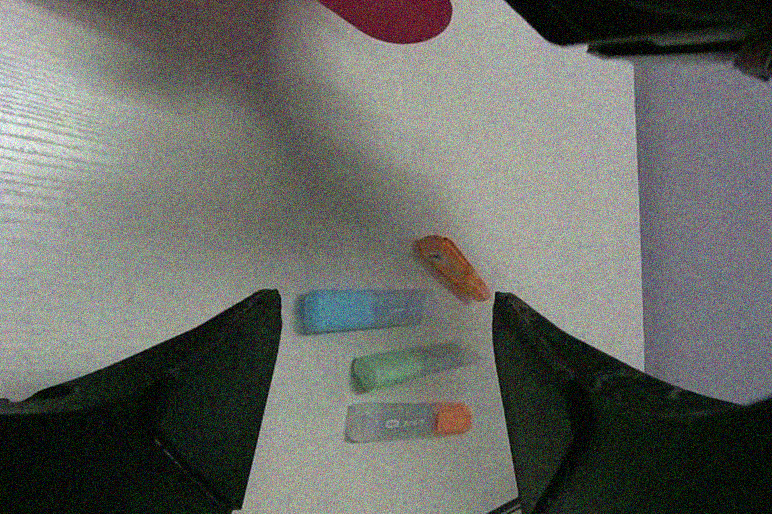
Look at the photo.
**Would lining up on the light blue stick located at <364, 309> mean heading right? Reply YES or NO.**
NO

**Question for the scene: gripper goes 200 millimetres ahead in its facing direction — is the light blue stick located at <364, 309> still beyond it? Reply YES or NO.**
NO

